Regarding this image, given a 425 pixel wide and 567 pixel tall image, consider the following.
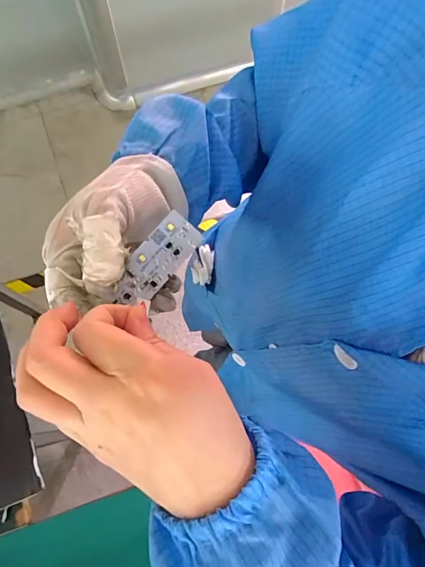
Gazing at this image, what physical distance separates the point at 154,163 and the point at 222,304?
265 millimetres

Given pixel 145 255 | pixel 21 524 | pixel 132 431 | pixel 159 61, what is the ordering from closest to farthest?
pixel 132 431 → pixel 145 255 → pixel 21 524 → pixel 159 61

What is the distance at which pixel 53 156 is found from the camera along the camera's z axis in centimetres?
143.1

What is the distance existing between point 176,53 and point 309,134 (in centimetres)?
127.2

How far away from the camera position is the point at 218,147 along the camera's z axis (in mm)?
320

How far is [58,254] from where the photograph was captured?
242 millimetres

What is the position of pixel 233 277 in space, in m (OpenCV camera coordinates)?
(0.023, -0.006, 0.449)

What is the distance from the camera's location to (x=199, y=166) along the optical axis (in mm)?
304

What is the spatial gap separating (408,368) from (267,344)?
0.548 feet

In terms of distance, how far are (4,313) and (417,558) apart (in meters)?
1.30

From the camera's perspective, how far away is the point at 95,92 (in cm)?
151.8

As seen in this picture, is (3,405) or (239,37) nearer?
(3,405)

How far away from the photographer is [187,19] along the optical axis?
130.4 cm

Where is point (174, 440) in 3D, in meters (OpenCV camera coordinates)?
(-0.016, 0.068, 0.169)

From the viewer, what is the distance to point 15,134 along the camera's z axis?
1413 mm

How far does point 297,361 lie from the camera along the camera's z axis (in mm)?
337

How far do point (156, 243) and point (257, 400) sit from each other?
0.30m

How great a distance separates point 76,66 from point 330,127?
5.017 ft

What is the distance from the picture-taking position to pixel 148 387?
0.17 meters

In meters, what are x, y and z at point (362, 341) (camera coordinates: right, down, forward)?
(0.096, 0.038, 0.255)

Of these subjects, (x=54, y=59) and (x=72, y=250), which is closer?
(x=72, y=250)

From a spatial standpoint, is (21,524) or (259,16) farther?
(259,16)

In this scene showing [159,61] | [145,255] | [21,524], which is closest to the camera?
[145,255]
